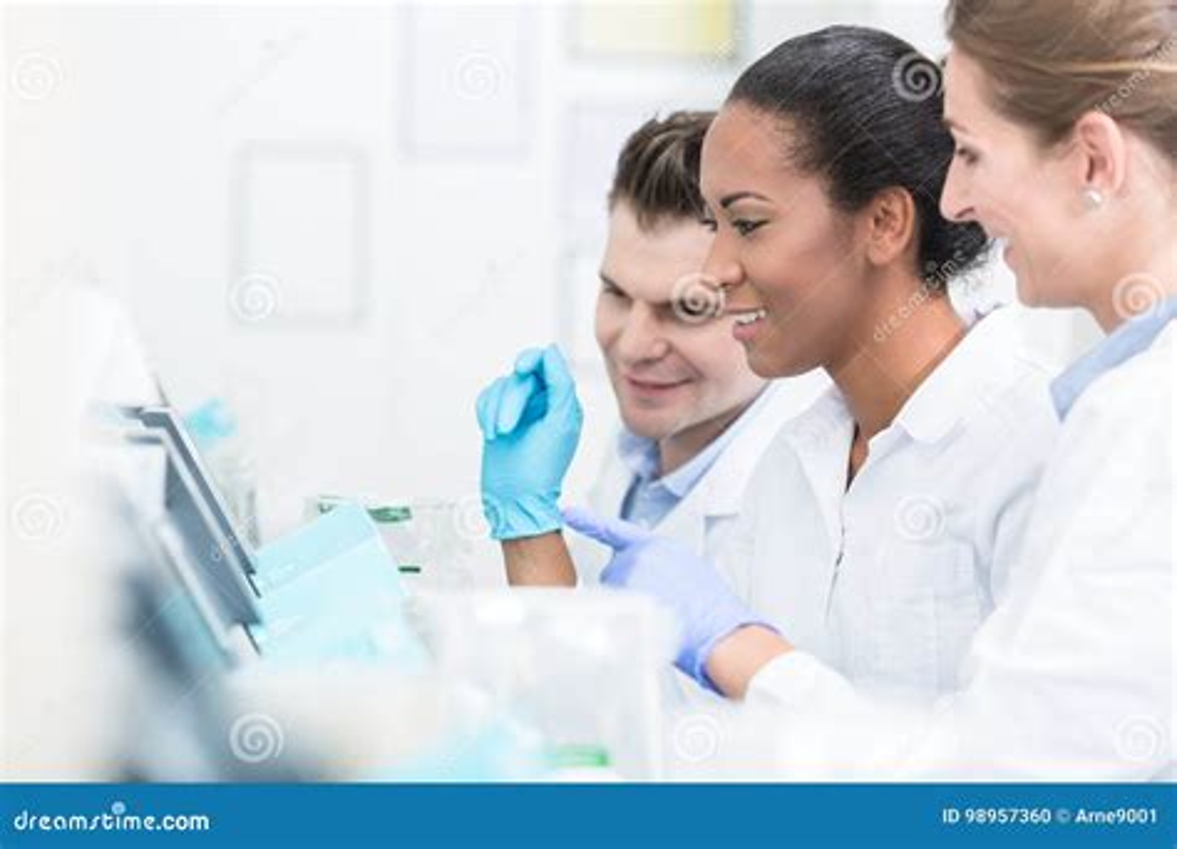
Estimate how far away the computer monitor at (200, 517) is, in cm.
188.6
